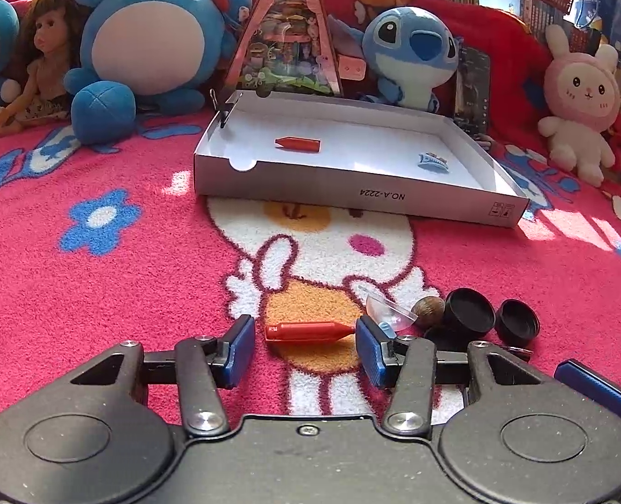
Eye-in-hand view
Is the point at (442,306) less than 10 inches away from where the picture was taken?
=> Yes
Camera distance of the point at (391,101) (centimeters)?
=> 43.9 centimeters
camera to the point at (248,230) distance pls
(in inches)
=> 9.3 inches
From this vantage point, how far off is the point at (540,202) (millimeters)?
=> 349 millimeters
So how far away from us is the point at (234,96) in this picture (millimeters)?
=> 393 millimeters
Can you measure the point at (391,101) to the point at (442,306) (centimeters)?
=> 35.4 centimeters
